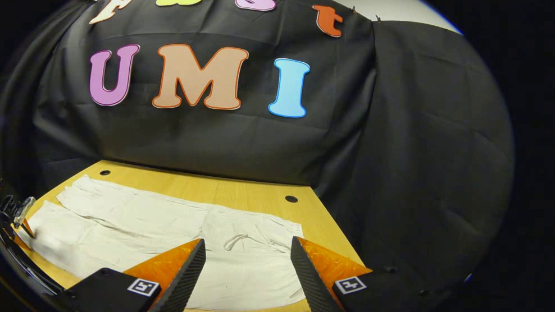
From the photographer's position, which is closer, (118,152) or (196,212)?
(196,212)

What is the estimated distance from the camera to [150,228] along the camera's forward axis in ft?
1.104

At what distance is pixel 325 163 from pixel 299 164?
139mm

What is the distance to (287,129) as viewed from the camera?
71.4 centimetres

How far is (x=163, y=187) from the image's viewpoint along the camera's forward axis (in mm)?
552

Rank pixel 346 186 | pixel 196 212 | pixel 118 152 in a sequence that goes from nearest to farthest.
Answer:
pixel 196 212, pixel 118 152, pixel 346 186

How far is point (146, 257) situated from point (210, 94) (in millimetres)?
608

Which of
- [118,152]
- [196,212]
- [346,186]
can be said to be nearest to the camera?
[196,212]

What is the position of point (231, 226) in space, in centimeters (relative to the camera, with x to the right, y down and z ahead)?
(-12.3, 22.7, 45.6)

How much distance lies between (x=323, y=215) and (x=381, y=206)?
13.47 inches

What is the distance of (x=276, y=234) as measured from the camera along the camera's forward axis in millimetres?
461

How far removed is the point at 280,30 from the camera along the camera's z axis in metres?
0.549

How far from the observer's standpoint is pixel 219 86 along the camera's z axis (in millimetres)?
578

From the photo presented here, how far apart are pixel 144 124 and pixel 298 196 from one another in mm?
711

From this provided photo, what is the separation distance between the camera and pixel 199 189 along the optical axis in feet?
1.989

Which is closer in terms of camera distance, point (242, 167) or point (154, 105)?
point (154, 105)

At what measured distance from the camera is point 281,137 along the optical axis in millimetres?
720

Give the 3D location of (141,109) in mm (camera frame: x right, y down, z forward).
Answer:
(-509, -218, 523)

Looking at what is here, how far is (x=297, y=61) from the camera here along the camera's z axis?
61.8 cm

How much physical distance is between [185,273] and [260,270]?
1.066 feet

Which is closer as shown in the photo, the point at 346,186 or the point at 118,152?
the point at 118,152

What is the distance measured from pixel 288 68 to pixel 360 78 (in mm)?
370

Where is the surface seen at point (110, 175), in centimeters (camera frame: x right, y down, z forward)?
(-67.9, 8.3, 49.8)
